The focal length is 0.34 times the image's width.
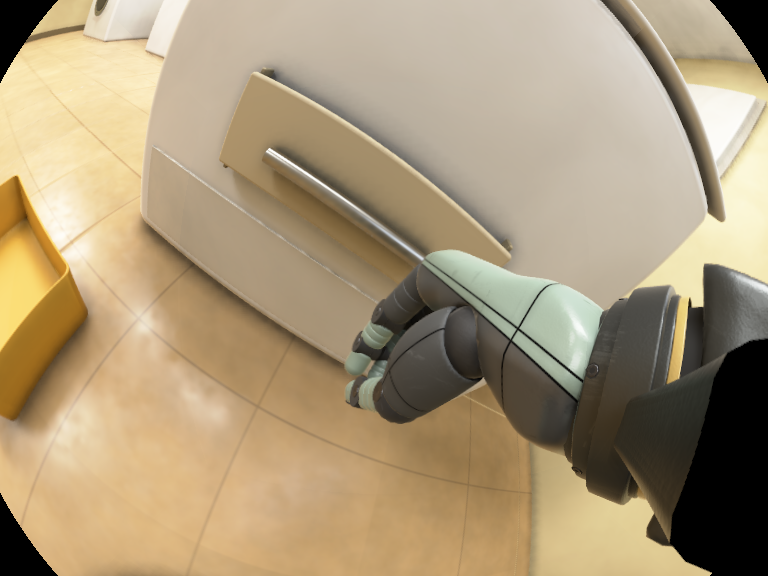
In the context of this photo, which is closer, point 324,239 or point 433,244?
point 433,244

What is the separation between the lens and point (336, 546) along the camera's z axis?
316mm

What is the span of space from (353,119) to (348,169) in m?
0.067

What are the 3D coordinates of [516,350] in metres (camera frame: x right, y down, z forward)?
(0.037, 0.018, 0.066)

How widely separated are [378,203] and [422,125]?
0.356 ft

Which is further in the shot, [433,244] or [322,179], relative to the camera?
[433,244]

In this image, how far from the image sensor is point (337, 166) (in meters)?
0.280

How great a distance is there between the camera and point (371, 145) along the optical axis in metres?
0.258

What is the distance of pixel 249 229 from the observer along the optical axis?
0.391 metres

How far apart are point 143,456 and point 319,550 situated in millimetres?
347

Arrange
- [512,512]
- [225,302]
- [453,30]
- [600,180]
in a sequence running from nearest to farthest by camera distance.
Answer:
[453,30], [600,180], [225,302], [512,512]

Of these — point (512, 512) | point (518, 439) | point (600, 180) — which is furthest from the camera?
point (518, 439)

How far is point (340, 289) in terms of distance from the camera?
43.3 centimetres

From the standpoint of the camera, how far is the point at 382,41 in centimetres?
20.2

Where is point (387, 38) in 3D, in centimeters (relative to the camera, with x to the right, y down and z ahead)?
(0.4, -27.9, 19.9)

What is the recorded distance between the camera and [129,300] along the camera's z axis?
35.2cm

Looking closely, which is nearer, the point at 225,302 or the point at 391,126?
the point at 391,126

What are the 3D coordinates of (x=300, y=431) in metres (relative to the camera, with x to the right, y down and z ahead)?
(-0.164, 0.281, 0.444)

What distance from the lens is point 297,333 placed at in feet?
1.775

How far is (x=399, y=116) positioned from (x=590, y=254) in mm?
330

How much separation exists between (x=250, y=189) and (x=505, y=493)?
105.5 cm

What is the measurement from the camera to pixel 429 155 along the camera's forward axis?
0.926 feet

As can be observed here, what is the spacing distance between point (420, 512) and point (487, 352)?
629mm
